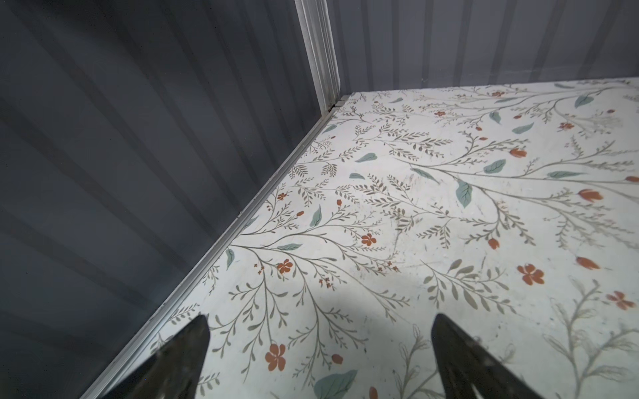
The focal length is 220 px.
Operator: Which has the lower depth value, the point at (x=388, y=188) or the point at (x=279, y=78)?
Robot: point at (x=388, y=188)
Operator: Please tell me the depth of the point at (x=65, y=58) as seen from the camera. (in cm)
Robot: 19.8
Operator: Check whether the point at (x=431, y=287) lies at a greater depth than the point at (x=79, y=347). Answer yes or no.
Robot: no
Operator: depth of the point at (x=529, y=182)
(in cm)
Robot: 23.0
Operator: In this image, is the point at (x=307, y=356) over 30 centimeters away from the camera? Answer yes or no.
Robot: no
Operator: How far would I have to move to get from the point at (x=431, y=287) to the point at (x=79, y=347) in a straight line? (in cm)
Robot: 35.7
